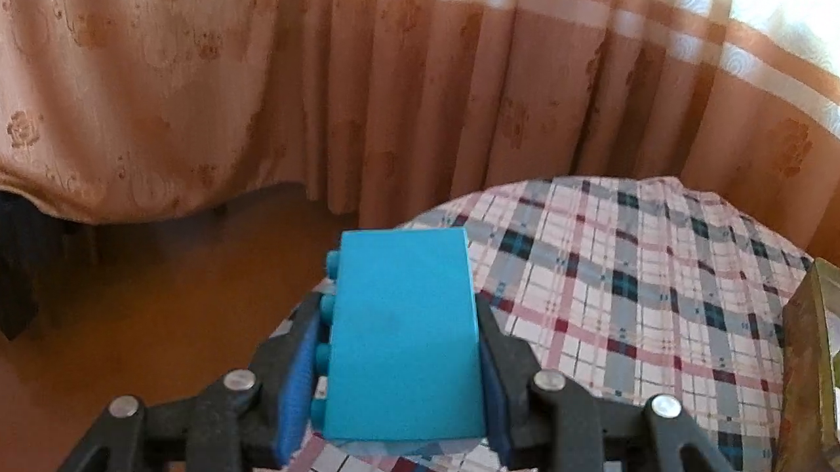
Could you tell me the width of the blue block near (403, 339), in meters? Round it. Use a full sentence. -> A grasp on the blue block near (403, 339) requires a jaw opening of about 0.04m.
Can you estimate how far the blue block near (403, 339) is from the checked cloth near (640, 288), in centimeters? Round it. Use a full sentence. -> The direct distance between the checked cloth near (640, 288) and the blue block near (403, 339) works out to 21cm.
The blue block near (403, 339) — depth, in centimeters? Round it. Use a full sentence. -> Relative to the camera, the blue block near (403, 339) sits at a depth of 10cm.
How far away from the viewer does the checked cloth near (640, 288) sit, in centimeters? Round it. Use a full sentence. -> Seen from the camera, the checked cloth near (640, 288) lies at a depth of 23cm.
